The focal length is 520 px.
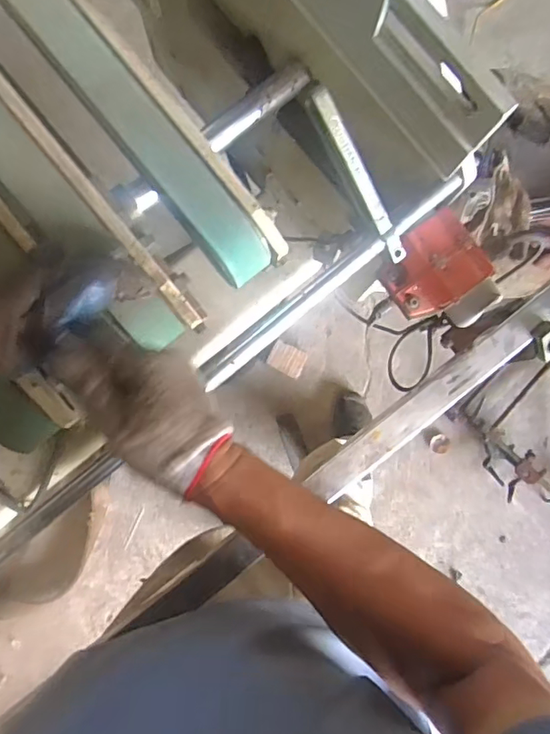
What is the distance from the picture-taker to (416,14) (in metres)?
0.376

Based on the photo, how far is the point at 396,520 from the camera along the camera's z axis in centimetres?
127.2

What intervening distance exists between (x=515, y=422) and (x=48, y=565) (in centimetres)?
120.1

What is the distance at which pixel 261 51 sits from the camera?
26.00 inches

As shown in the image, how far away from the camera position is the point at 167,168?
0.455 metres

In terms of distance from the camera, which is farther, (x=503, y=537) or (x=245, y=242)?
(x=503, y=537)

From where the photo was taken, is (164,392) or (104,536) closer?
(164,392)

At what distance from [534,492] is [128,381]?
1.214 meters

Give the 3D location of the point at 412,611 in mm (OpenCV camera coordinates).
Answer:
(86, 153, 330)

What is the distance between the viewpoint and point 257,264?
46.8 centimetres

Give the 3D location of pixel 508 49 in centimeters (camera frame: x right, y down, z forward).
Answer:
(65.5, -89.0, 147.2)

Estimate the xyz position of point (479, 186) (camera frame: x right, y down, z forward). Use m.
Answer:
(0.319, -0.281, 0.819)

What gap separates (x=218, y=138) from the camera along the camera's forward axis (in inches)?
23.34

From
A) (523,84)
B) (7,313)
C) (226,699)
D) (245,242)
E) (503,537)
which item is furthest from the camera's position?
(503,537)

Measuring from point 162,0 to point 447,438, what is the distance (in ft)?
3.586

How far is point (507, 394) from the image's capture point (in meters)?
1.312

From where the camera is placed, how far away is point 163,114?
1.508 ft

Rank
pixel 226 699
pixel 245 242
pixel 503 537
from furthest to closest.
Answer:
pixel 503 537 > pixel 245 242 > pixel 226 699

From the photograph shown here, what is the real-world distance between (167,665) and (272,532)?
100 mm

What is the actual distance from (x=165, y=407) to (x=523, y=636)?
1.333 m

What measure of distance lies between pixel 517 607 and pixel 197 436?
1.255 meters

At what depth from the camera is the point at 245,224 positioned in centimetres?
45.8

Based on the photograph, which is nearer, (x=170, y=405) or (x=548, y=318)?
(x=170, y=405)
